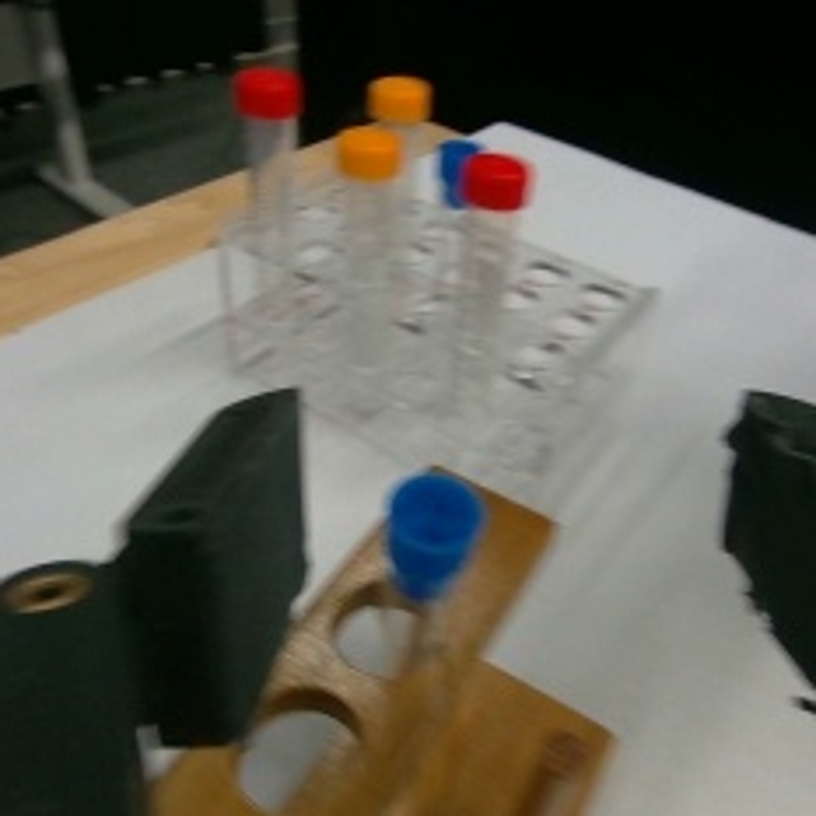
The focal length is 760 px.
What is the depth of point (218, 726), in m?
0.08
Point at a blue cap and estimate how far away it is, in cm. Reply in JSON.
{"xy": [436, 513], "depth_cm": 12.8}
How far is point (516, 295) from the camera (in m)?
0.29
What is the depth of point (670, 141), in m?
0.99
